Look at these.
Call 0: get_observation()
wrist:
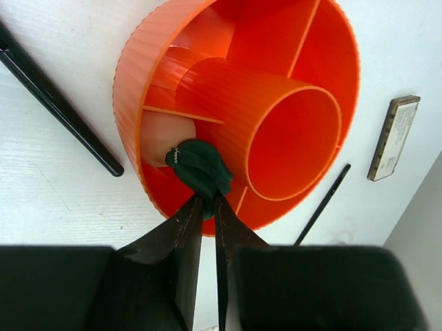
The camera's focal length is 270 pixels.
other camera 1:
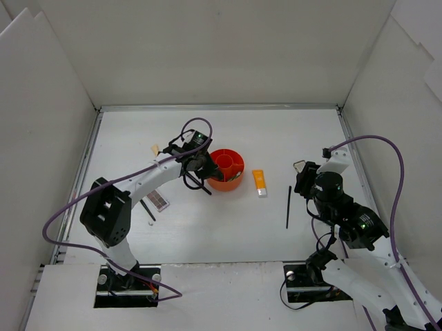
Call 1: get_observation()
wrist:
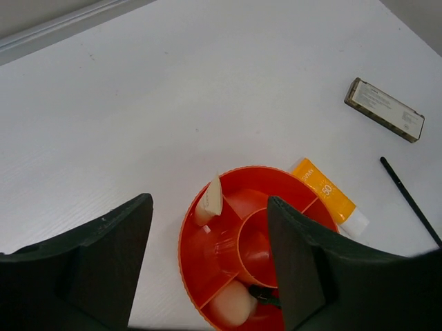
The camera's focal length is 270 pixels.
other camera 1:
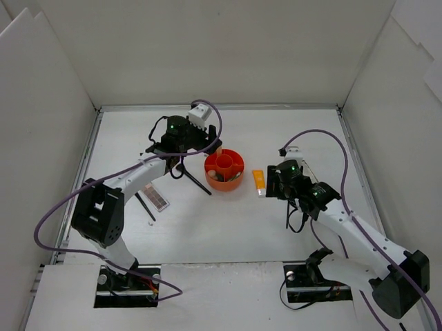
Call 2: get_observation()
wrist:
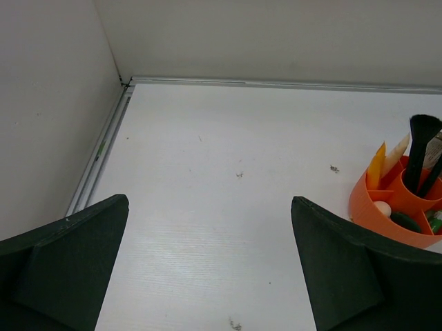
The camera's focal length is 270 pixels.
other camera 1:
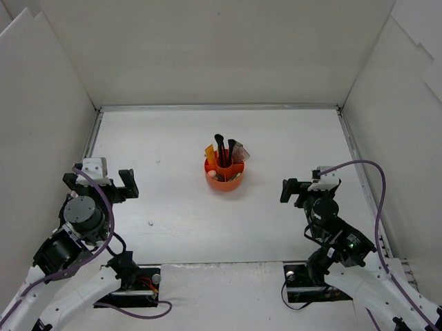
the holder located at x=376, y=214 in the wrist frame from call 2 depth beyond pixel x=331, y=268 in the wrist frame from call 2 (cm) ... 30.4
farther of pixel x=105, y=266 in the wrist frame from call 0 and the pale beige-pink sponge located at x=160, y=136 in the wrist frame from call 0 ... pale beige-pink sponge located at x=160, y=136 in the wrist frame from call 0
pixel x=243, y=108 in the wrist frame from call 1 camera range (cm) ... 38.3
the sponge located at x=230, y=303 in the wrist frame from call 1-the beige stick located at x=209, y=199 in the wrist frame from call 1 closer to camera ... beige stick
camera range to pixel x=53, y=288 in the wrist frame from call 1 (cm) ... 6.3
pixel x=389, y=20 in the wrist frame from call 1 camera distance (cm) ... 51.1
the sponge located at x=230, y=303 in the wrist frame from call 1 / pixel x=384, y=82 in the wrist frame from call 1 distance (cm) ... 44.1
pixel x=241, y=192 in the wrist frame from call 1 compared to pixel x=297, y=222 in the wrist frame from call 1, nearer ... pixel x=297, y=222 in the wrist frame from call 1
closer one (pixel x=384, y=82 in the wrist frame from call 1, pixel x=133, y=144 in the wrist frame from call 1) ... pixel x=133, y=144 in the wrist frame from call 1
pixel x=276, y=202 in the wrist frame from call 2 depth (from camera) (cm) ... 51.3
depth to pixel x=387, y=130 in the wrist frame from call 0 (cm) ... 37.8
